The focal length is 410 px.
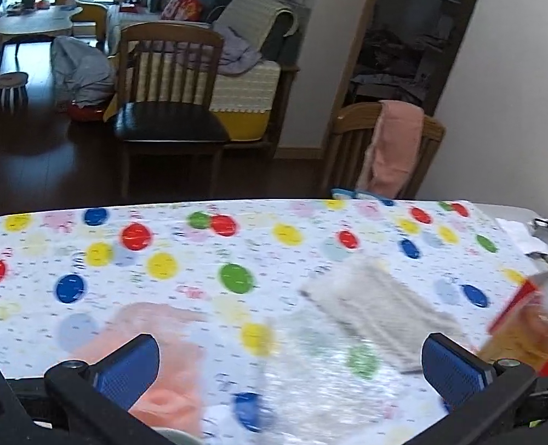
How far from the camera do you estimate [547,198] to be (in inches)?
35.22

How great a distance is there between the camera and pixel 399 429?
0.36 meters

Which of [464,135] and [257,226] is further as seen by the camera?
[464,135]

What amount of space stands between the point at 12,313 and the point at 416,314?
1.566 ft

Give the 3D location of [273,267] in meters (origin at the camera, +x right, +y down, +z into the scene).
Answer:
(-0.001, 0.057, 0.516)

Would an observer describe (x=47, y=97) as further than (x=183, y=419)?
Yes

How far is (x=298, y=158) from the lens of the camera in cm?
230.3

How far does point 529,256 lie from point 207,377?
2.143ft

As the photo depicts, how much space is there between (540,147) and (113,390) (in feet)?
3.68

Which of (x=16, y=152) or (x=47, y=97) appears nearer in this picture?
(x=16, y=152)

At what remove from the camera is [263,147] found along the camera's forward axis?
2125 mm

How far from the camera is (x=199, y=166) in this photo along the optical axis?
1.89m

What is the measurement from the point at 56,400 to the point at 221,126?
152.2 centimetres

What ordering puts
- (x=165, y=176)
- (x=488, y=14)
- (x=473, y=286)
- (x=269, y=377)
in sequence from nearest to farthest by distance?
(x=269, y=377) < (x=473, y=286) < (x=488, y=14) < (x=165, y=176)

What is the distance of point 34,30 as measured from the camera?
7.327 ft

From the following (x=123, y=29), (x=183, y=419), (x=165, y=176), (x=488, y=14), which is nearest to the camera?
(x=183, y=419)

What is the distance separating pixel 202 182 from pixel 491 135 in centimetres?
120.6

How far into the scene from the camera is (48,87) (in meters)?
2.51

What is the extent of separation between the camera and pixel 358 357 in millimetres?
425

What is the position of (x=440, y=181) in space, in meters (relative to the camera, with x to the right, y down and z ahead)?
(0.536, -0.135, 1.248)

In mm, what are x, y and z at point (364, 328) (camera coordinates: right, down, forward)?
(104, 123, 456)

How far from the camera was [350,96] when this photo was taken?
10.523 feet

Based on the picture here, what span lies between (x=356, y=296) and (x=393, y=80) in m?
3.10
